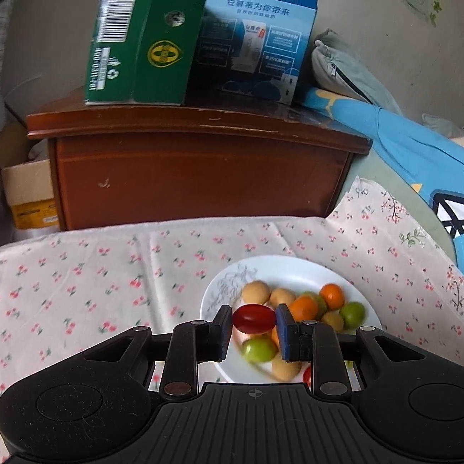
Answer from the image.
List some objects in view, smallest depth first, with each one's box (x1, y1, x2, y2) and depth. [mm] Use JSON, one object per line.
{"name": "green cardboard box", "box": [86, 0, 205, 105], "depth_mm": 201}
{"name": "light brown fruit", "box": [272, 354, 302, 382], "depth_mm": 212}
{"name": "green fruit", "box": [241, 335, 278, 363], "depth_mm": 223}
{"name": "orange fruit", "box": [288, 296, 318, 322], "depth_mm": 250}
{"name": "light brown fruit", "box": [242, 281, 270, 304], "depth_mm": 273}
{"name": "green fruit", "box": [302, 291, 328, 320], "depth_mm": 273}
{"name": "green fruit", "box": [339, 302, 366, 329], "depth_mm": 274}
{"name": "light brown fruit", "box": [270, 288, 296, 308], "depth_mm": 275}
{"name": "orange fruit", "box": [319, 283, 345, 311], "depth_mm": 288}
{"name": "brown wooden cabinet", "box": [27, 90, 371, 230], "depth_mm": 327}
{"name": "white plate", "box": [200, 256, 381, 390], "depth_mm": 335}
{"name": "blue cardboard box", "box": [191, 0, 317, 104], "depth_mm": 434}

